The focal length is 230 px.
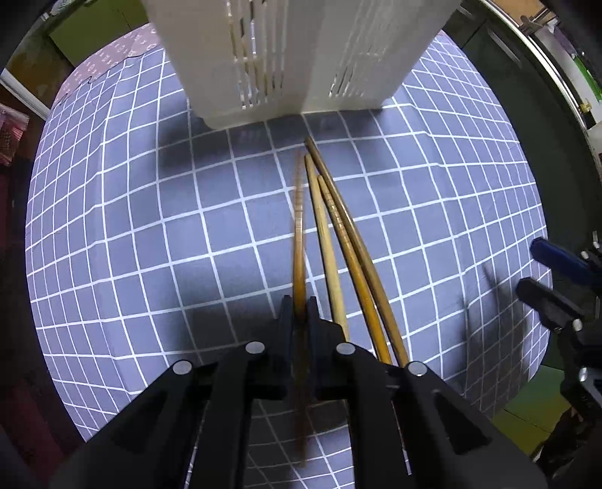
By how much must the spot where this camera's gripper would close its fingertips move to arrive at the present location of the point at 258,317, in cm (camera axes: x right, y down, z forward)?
(-2.3, 0.6, -0.4)

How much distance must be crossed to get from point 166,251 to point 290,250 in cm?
7.6

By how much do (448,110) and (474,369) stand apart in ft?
0.78

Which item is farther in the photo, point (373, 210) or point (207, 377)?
point (373, 210)

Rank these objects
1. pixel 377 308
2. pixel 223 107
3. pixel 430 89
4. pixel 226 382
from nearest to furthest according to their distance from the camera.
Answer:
pixel 226 382
pixel 223 107
pixel 377 308
pixel 430 89

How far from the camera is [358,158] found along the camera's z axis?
14.1 cm

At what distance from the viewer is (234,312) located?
0.13 meters

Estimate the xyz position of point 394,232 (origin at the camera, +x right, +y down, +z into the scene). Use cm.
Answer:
(6.1, -0.9, 13.9)

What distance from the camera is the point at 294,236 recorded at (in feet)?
0.44

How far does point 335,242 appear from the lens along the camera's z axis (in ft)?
0.44

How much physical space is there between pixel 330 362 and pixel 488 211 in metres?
0.19

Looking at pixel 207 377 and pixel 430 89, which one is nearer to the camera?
pixel 207 377

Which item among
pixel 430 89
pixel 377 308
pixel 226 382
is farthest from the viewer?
pixel 430 89

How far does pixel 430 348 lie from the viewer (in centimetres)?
13.4

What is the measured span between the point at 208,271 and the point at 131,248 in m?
0.06

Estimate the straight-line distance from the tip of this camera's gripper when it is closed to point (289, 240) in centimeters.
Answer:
3.9

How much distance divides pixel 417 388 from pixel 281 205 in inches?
4.49

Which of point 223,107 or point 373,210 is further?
point 373,210

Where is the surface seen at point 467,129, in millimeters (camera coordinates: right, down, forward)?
(164, -114, 157)

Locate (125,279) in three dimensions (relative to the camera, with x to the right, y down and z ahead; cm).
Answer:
(-11.5, 2.2, 12.1)

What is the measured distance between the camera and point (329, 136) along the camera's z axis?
0.14 metres

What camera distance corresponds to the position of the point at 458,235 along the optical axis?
5.65 inches

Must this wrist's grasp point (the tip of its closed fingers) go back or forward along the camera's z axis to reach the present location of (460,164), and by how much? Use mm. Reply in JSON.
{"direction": "forward", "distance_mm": 20}

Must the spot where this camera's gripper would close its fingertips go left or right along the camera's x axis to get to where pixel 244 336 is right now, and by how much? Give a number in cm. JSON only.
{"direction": "left", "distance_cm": 3.1}

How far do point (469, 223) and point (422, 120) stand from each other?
92 mm

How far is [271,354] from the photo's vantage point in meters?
0.08

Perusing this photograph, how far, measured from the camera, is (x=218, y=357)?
123mm
